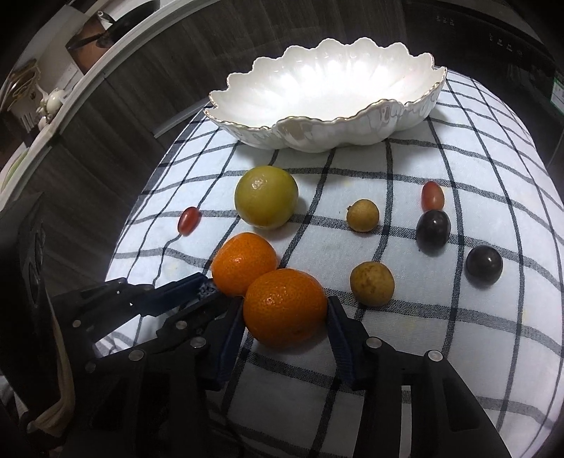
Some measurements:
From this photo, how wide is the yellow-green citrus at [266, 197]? approximately 46 mm
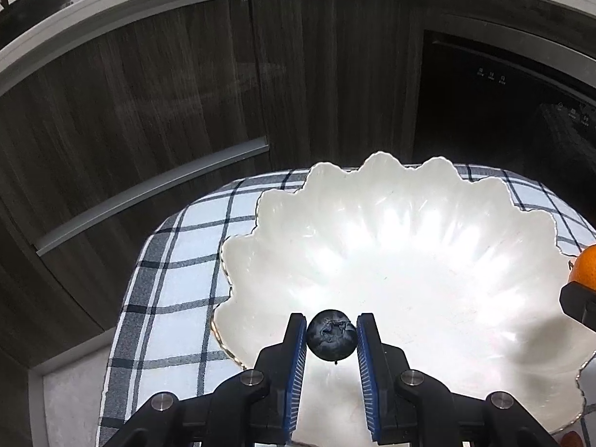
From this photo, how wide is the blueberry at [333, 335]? approximately 21 mm
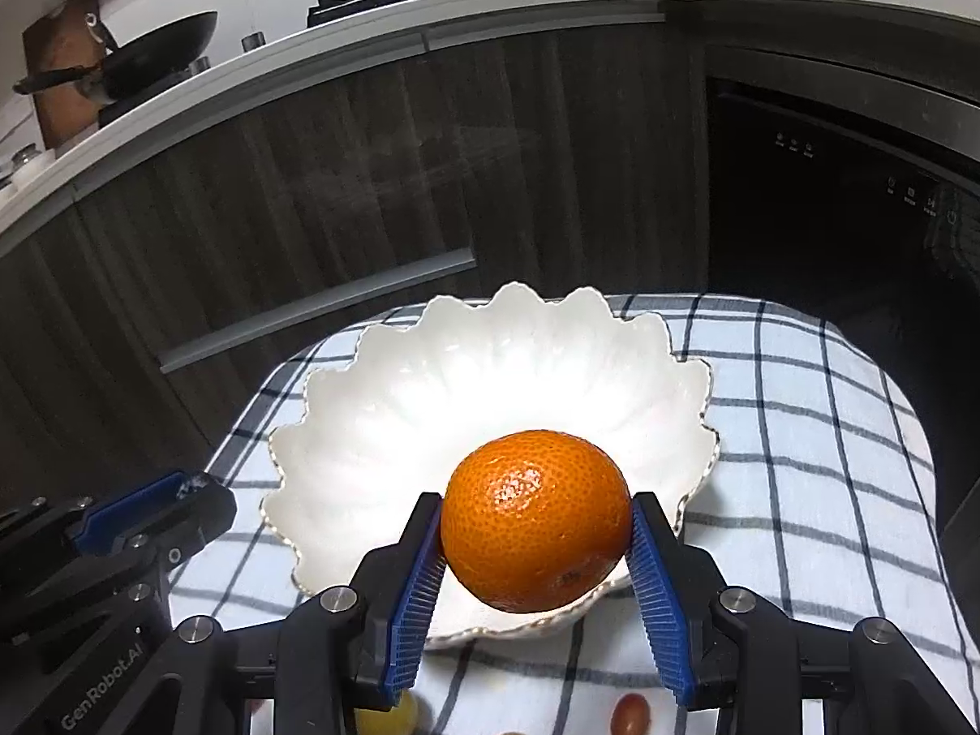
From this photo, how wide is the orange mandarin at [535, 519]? approximately 41 mm
